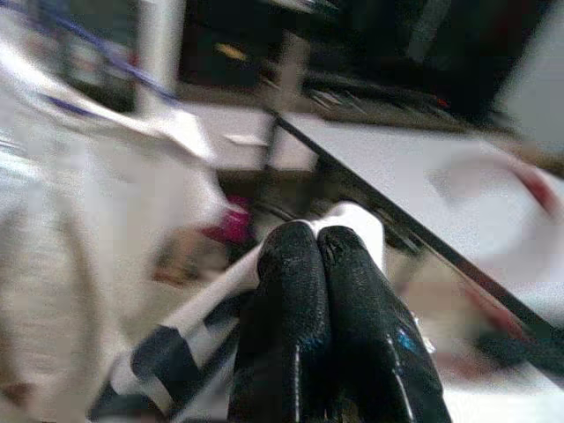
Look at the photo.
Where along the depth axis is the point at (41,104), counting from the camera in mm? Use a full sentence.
Relative to the camera, the point at (41,104) sits at a depth of 355 mm.
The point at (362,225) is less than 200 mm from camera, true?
Yes
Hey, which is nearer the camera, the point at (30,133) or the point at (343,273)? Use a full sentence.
In the depth comparison of the point at (30,133) and the point at (343,273), the closer one is the point at (343,273).
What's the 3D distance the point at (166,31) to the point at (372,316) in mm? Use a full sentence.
The real-world distance between the point at (166,31) and the point at (372,316) is approximately 1004 mm.
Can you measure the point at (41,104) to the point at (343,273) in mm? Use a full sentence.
Measured in 3D, the distance from the point at (41,104) to the point at (343,273) is 399 mm.
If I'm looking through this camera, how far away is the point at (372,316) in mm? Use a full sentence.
Looking through the camera, the point at (372,316) is about 60 mm away.
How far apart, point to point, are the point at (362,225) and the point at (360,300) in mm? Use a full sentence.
The distance separating the point at (362,225) and the point at (360,300) is roughly 58 mm.
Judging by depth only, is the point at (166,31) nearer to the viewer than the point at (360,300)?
No
